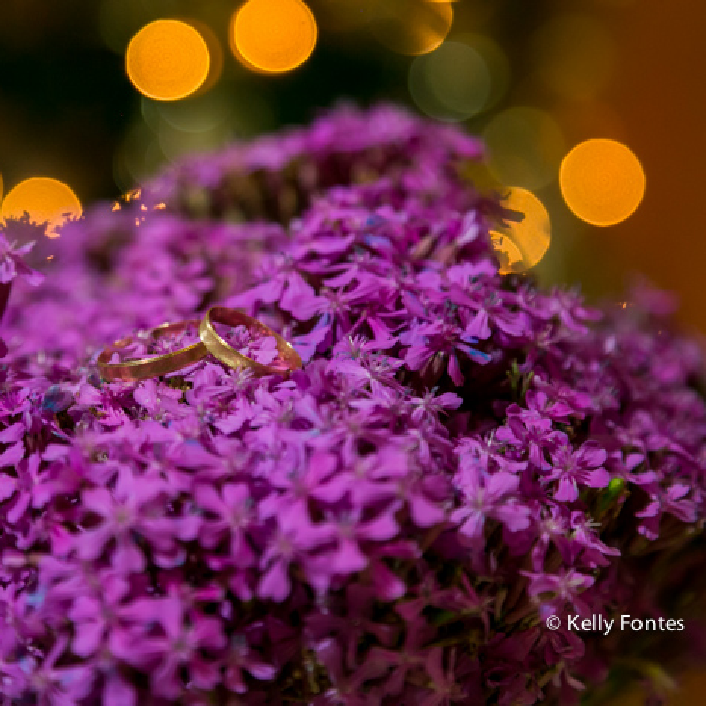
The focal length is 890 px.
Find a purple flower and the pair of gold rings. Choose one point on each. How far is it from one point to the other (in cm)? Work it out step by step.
Purple flower: pixel (486, 499), depth ≈ 14.7 cm
Pair of gold rings: pixel (197, 349), depth ≈ 17.4 cm
Difference in the image plane ≈ 5.5 cm
Depth difference = 17.4 − 14.7 = 2.7 cm
Straight-line distance = √(difference in the image plane² + depth difference²) = √(5.5² + 2.7²) = 6.1 cm
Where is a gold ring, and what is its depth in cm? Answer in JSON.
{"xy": [154, 362], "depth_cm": 17.2}
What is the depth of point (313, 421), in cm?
14.9
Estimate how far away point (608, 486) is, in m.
0.17
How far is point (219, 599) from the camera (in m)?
0.14
